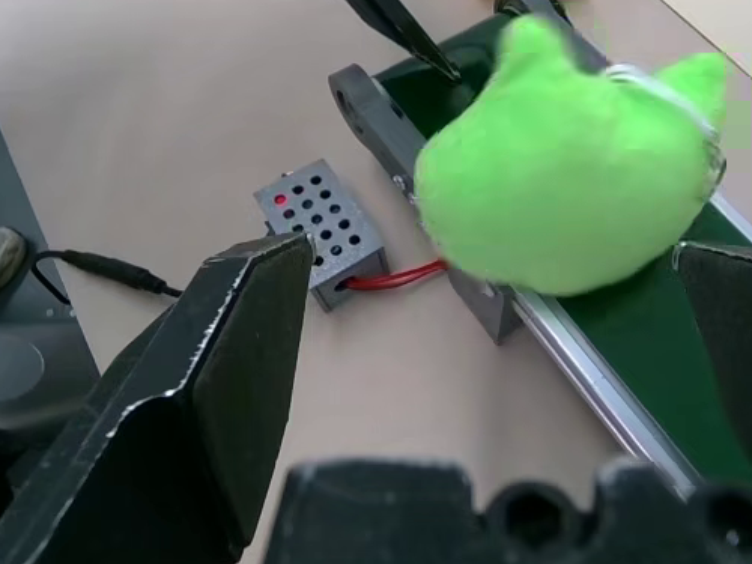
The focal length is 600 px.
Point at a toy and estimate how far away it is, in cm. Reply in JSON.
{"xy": [575, 169], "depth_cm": 17.1}
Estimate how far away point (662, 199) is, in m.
0.181
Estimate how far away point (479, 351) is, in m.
0.280
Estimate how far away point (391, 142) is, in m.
0.252
